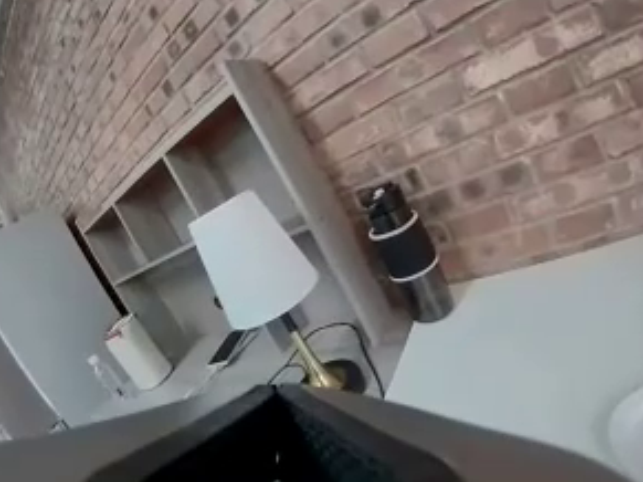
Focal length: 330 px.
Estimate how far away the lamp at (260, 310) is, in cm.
48.8
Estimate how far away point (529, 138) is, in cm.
45.1
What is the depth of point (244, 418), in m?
0.086
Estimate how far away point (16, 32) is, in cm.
117.3
